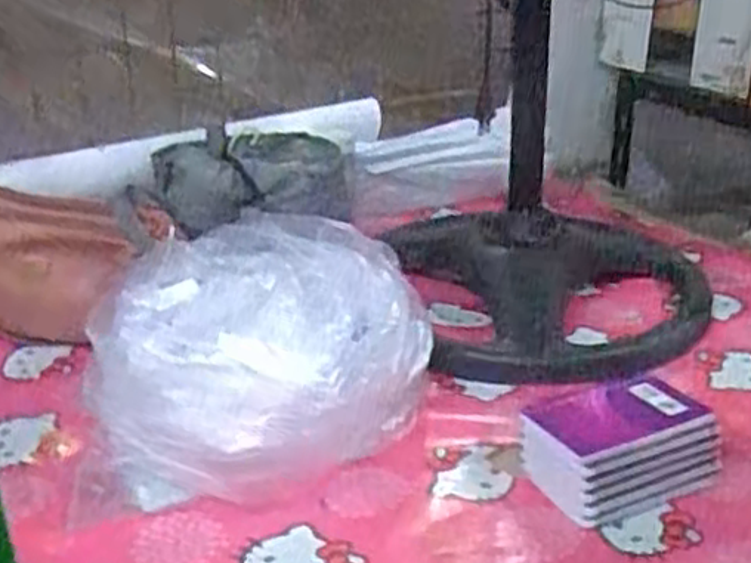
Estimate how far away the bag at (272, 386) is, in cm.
83.3
